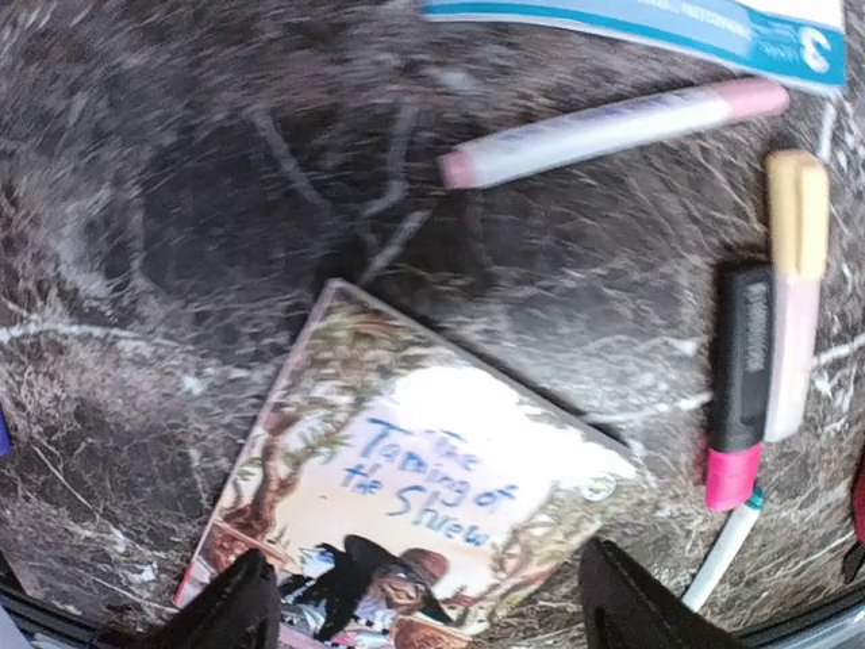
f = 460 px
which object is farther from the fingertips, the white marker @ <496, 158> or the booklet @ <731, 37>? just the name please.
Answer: the booklet
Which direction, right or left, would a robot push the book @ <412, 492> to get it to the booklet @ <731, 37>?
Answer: right
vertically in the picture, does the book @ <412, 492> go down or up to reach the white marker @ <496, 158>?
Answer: up
